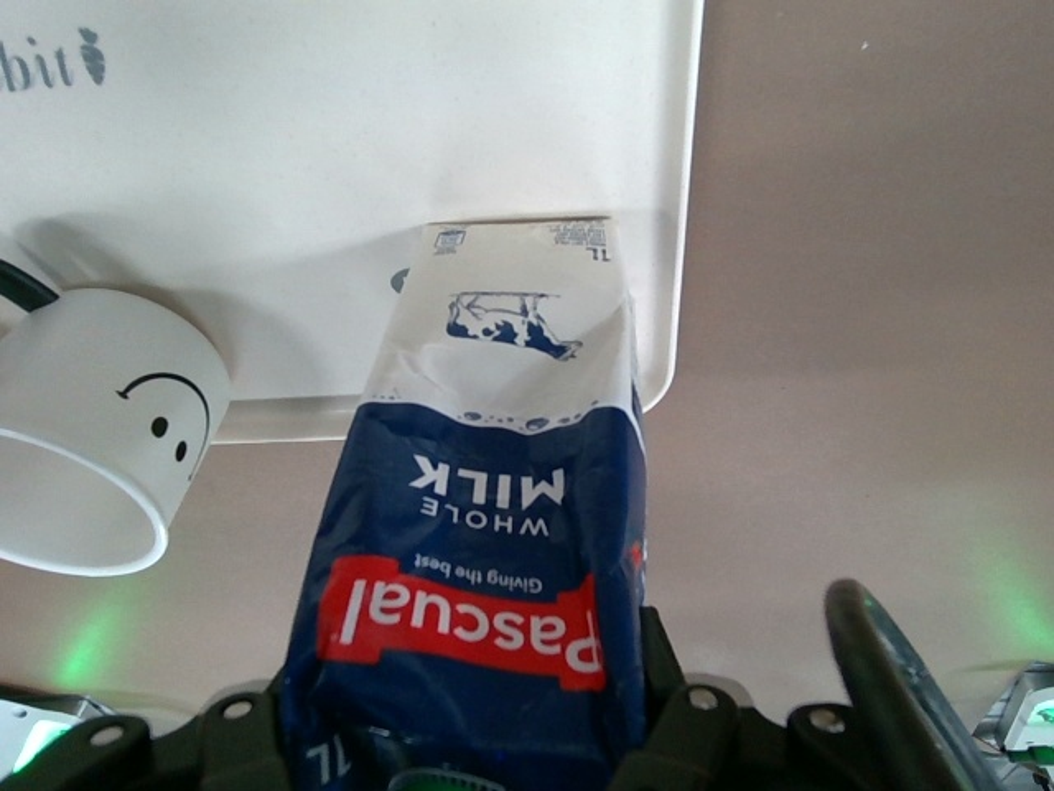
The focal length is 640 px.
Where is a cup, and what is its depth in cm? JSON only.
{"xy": [116, 391], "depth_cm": 23.6}
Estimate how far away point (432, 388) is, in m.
0.162
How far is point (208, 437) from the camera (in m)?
0.280
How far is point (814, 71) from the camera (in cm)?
20.5
